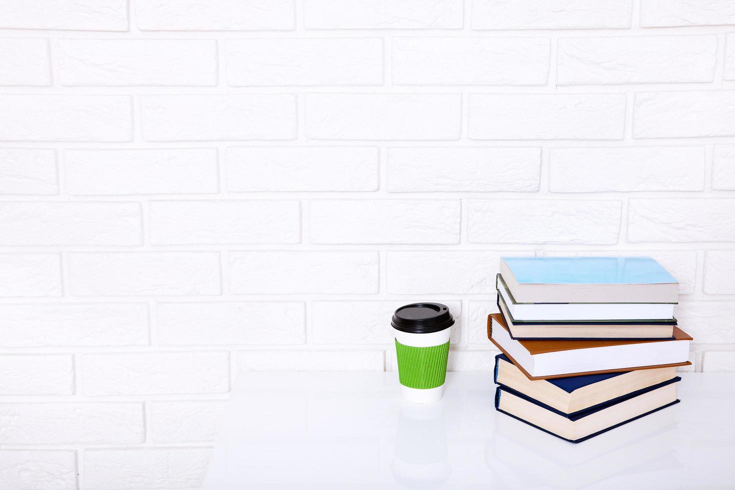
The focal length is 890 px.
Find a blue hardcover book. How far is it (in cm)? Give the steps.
Pixel: (582, 386)
Opposite edges: (494, 380), (679, 379)
Size in the image = √((679 − 494)² + (380 − 379)²) = 185 px
True size ≈ 22.2 cm
Distance = focal length × true size ÷ size in the image = 890 × 22.2 ÷ 185 = 106.8 cm
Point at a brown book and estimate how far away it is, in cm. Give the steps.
Pixel: (587, 352)
Opposite edges: (489, 338), (687, 357)
Size in the image = √((687 − 489)² + (357 − 338)²) = 199 px
True size ≈ 24.1 cm
Distance = focal length × true size ÷ size in the image = 890 × 24.1 ÷ 199 = 107.8 cm
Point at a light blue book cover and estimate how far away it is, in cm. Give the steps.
Pixel: (588, 270)
Opposite edges: (508, 267), (675, 279)
Size in the image = √((675 − 508)² + (279 − 267)²) = 167 px
True size ≈ 21.3 cm
Distance = focal length × true size ÷ size in the image = 890 × 21.3 ÷ 167 = 113.5 cm
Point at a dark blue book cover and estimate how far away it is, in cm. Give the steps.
Pixel: (577, 385)
Opposite edges: (493, 380), (678, 380)
Size in the image = 678 − 493 = 185 px
True size ≈ 21.9 cm
Distance = focal length × true size ÷ size in the image = 890 × 21.9 ÷ 185 = 105.4 cm
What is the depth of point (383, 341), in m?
1.257
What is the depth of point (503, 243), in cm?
123.0
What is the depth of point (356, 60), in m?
1.185
